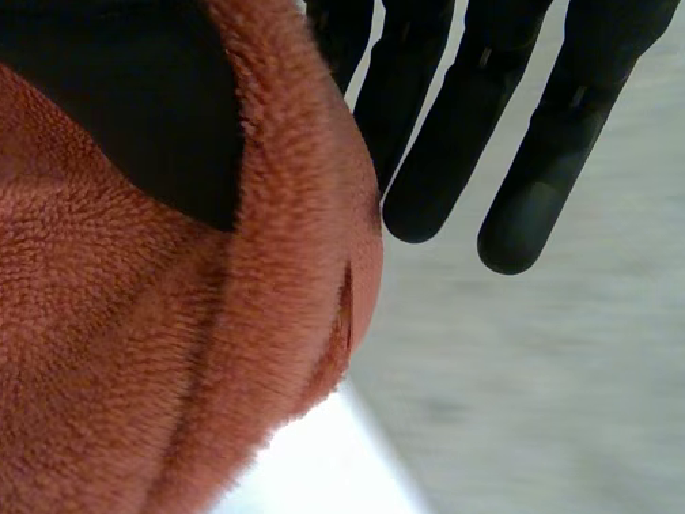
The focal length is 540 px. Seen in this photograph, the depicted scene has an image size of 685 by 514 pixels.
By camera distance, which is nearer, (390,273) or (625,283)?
(625,283)

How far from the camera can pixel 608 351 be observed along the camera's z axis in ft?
1.493

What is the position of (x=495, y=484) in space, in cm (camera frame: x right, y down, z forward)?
(13.9, 20.7, 48.3)

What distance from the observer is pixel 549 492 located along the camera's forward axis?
46.2 cm

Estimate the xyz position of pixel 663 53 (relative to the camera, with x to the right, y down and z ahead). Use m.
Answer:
(0.282, -0.179, 0.464)

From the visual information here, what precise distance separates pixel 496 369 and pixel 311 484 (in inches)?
8.20

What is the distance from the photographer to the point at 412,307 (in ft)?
1.768

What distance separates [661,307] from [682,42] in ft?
0.758

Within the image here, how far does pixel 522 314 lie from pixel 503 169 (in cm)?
14.0

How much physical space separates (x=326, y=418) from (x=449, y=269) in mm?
184

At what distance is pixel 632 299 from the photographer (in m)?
0.452

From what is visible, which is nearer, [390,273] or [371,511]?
[371,511]

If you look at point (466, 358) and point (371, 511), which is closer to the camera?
point (371, 511)

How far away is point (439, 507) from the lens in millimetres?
501

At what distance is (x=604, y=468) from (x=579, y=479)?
0.074 ft

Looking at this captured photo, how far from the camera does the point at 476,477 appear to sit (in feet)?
1.609

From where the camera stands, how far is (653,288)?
446 mm

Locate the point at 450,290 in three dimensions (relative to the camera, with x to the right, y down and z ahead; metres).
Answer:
(0.106, 0.033, 0.524)

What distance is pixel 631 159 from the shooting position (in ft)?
1.527

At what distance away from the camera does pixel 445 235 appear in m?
0.533

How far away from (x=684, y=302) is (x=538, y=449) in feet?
0.571
